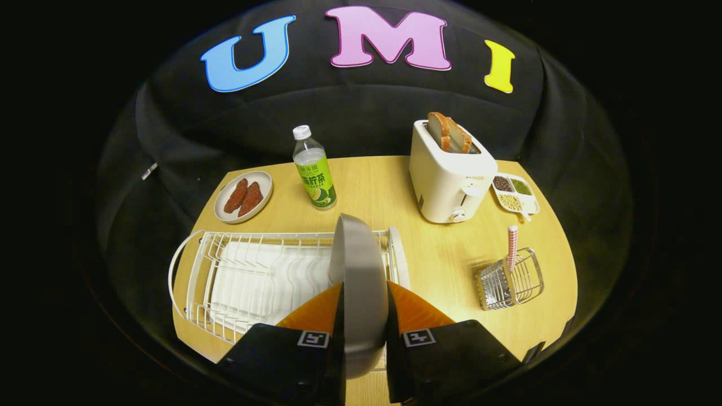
Plotting raw top-origin pixel (x, y) centers on a standard y-up chart, which point sits nearer the chart's top, the red-and-white checked handle or the green-labelled bottle at pixel [313, 168]?

the red-and-white checked handle

To bring the camera into contact with one of the green-labelled bottle at pixel [313, 168] or the red-and-white checked handle, which needs more travel?

the green-labelled bottle

If the image were flipped horizontally, which would be further left, the red-and-white checked handle or the green-labelled bottle at pixel [313, 168]?

the red-and-white checked handle

If the white toaster tows the green-labelled bottle at pixel [313, 168] behind it, which way is the pair heading in the image, left or right?

right

After exchanging the positions of the green-labelled bottle at pixel [313, 168] and the red-and-white checked handle, would the camera see the red-and-white checked handle as the more distant of the two?

yes

If this photo were flipped vertically, which side would the red-and-white checked handle be on, left or right?

right

